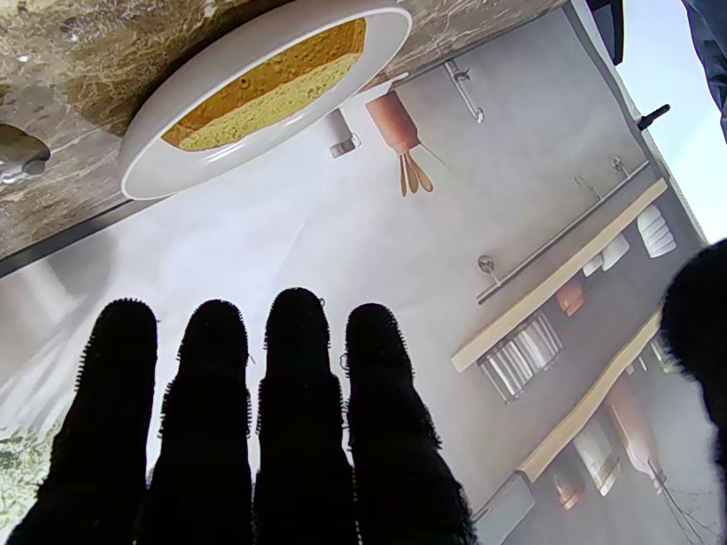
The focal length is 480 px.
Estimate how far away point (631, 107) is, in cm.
111.9
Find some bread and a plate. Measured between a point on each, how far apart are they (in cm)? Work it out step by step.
Bread: pixel (276, 88), depth ~ 34.1 cm
Plate: pixel (253, 37), depth ~ 26.8 cm
Difference in the image plane ~ 0.8 cm
Depth difference = 34.1 - 26.8 = 7.3 cm
Total distance = sqrt(difference in the image plane**2 + depth difference**2) = sqrt(0.8**2 + 7.3**2) = 7.3 cm
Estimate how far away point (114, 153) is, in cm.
38.1
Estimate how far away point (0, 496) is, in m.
0.53
